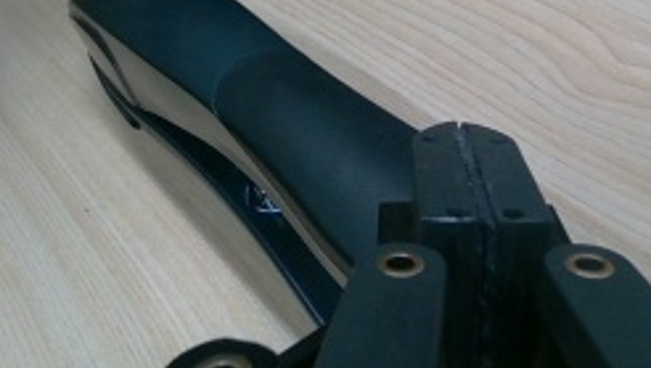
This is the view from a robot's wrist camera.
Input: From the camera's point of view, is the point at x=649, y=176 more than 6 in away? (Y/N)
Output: Y.
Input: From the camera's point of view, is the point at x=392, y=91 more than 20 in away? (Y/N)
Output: N.
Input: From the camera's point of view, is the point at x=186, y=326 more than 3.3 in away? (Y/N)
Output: Y.
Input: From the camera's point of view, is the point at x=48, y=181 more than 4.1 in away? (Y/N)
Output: Y.
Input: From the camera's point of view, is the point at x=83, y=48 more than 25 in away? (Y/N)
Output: N.
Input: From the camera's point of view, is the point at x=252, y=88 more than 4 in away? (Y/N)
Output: Y.
